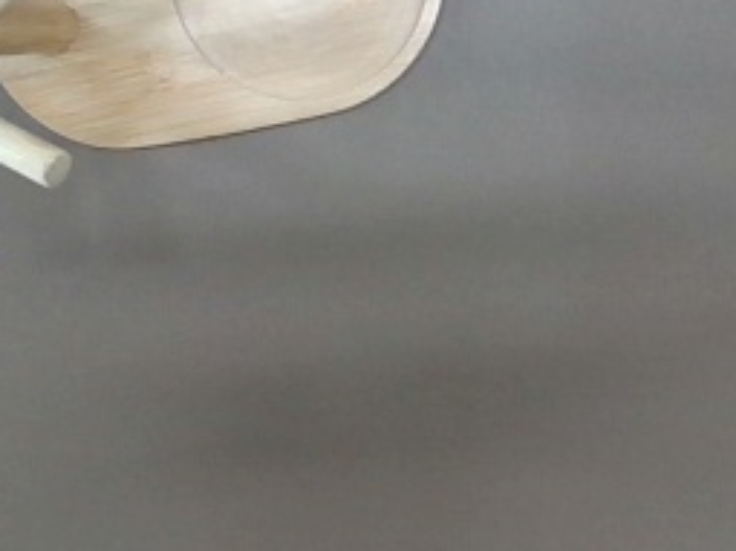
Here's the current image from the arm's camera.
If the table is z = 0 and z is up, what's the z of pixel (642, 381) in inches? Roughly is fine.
About 0 inches
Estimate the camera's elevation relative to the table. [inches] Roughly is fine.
About 21 inches
